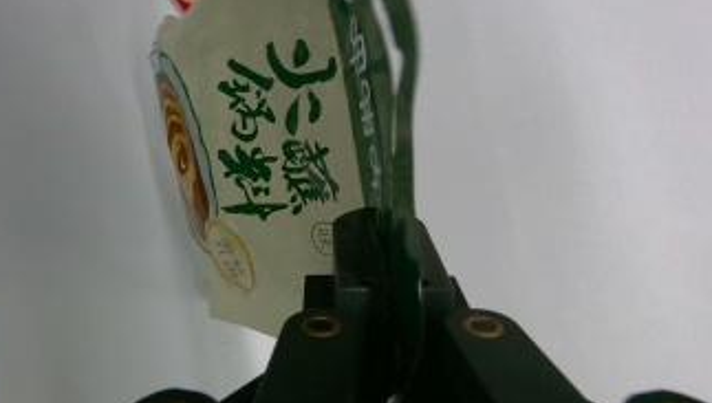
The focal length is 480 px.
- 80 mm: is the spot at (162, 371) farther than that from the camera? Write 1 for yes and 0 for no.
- 1
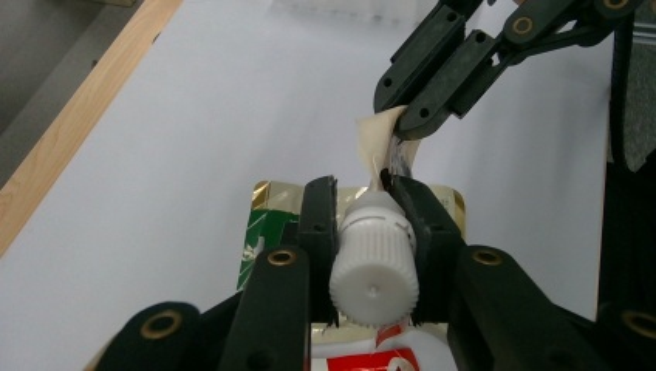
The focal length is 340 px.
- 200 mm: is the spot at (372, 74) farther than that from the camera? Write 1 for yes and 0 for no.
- 1
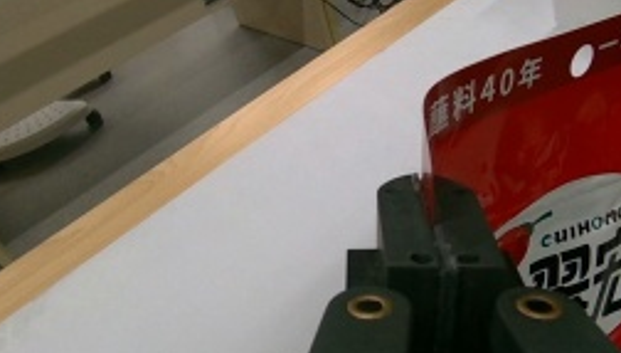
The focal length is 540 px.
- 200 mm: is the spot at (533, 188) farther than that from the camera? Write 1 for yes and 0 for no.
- 0
